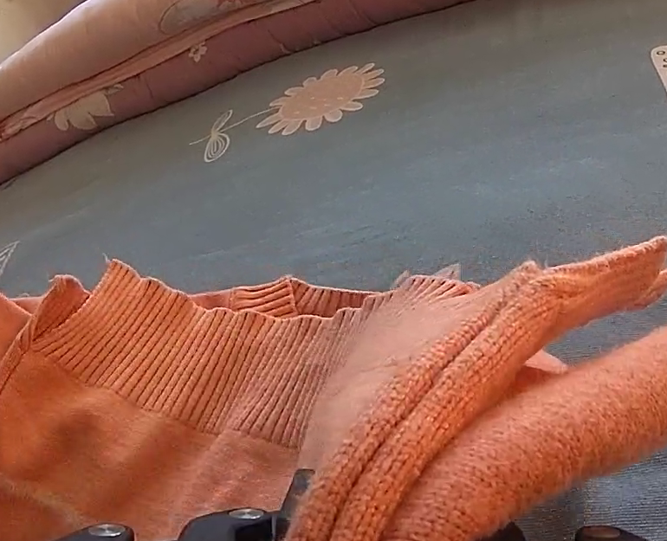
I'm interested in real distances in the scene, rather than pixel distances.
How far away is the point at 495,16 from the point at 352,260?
40.0 cm

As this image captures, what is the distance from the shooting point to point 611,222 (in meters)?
0.37

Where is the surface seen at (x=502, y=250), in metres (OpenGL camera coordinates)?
(0.104, 0.013, -0.391)

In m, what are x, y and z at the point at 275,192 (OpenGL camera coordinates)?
(-0.051, 0.070, -0.577)

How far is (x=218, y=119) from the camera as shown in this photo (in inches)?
31.29

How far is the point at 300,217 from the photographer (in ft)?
1.74

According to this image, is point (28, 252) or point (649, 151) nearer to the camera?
point (649, 151)

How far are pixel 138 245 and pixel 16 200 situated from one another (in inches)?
20.38

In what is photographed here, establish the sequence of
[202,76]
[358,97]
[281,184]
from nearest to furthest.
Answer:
[281,184] → [358,97] → [202,76]

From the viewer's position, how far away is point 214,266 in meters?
0.53

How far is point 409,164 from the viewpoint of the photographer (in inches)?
20.27

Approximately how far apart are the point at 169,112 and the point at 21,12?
1.82 metres

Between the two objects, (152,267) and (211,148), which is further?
(211,148)

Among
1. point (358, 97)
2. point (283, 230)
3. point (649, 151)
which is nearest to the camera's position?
point (649, 151)

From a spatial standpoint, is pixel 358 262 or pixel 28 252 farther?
pixel 28 252

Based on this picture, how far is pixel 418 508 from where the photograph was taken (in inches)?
3.46

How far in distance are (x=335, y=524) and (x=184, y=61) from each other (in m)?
0.92

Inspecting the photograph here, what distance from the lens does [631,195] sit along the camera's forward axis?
0.38m

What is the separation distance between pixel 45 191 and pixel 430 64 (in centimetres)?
63.0

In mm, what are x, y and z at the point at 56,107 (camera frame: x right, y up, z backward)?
(-477, 290, -1030)

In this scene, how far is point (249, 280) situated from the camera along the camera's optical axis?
49.4cm

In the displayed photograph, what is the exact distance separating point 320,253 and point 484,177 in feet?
0.43

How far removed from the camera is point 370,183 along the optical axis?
520mm
